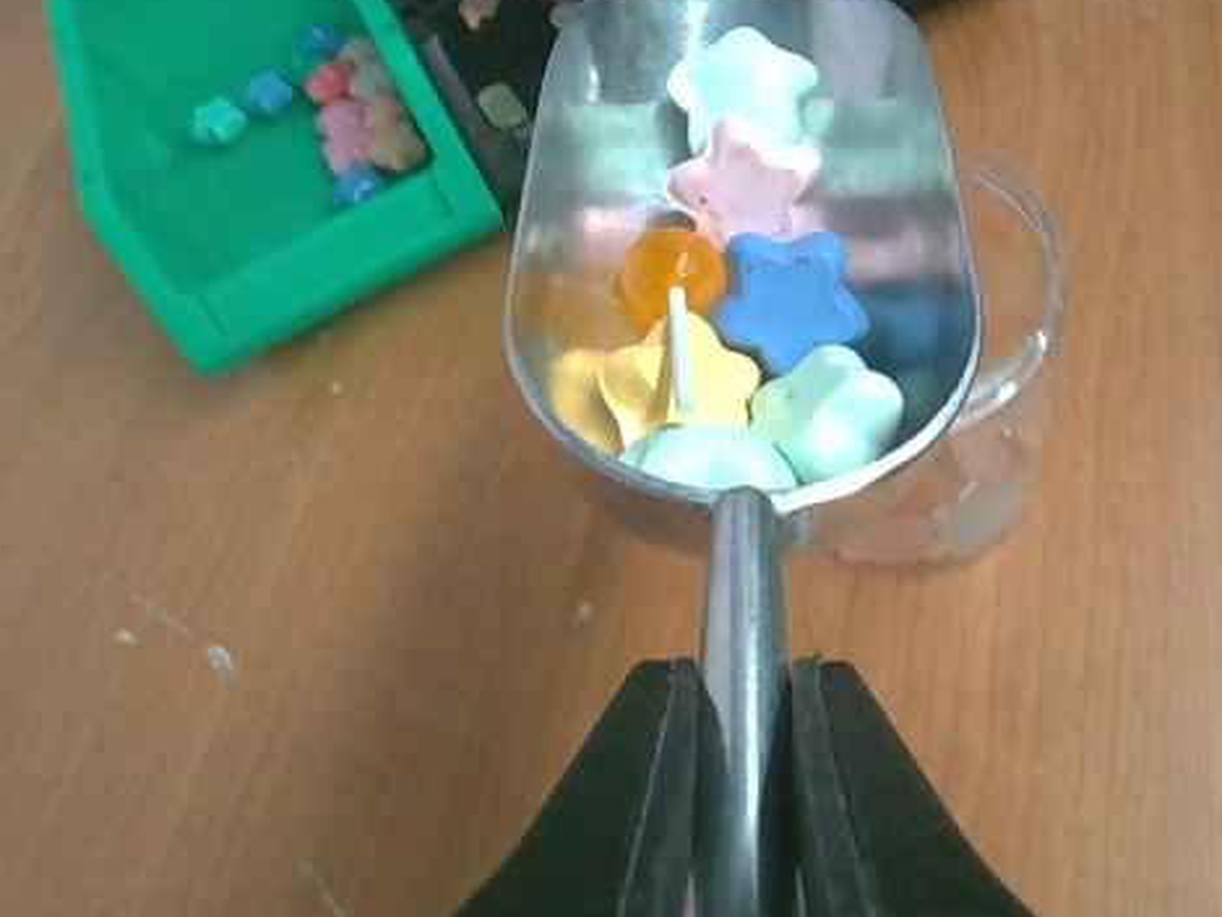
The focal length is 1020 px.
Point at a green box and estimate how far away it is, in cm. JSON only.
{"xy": [233, 240], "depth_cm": 42.3}
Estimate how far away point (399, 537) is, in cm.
33.9
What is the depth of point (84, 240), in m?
0.445
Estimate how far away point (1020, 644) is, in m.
0.285
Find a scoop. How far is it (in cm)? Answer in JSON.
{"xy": [608, 136], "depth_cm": 15.7}
